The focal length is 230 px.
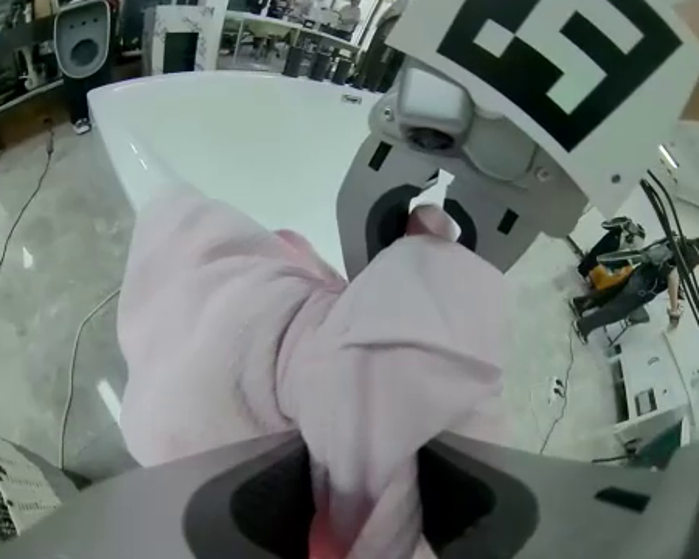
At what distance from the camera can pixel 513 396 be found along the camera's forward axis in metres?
0.925

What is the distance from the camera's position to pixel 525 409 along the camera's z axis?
0.893 metres

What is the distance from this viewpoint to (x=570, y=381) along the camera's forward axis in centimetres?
112.4

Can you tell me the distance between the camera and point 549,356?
1.202m

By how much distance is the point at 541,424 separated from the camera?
2.811 ft
